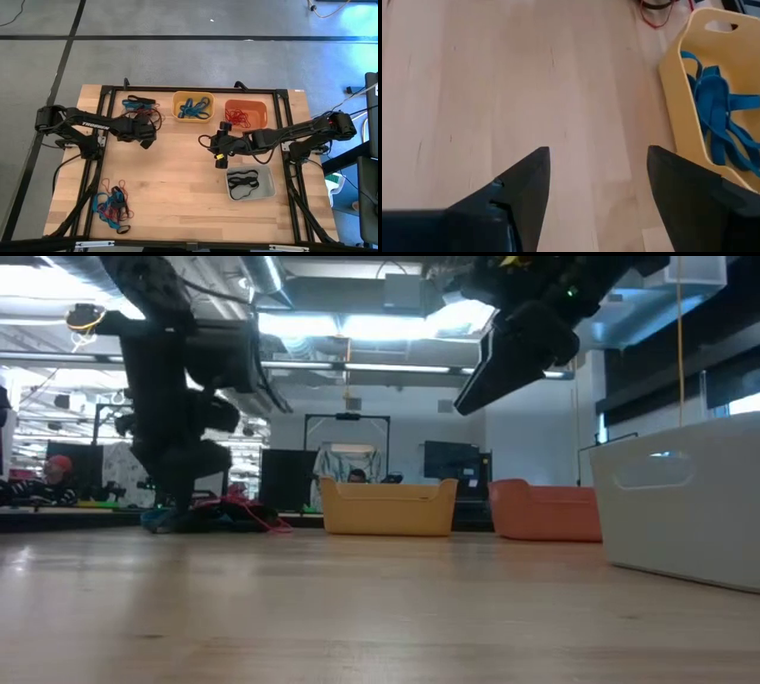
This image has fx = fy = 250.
### Distance the end effector must still advance to draw level with the yellow basket at (758, 48)? [millimeters] Just the number.
231

### In the gripper frame, how far must I translate up or down so I'm aligned with the yellow basket at (758, 48)? [millimeters] Just the number. Count down as positive.
-25

### hmm, the yellow basket at (758, 48)... left of my hand or right?
right

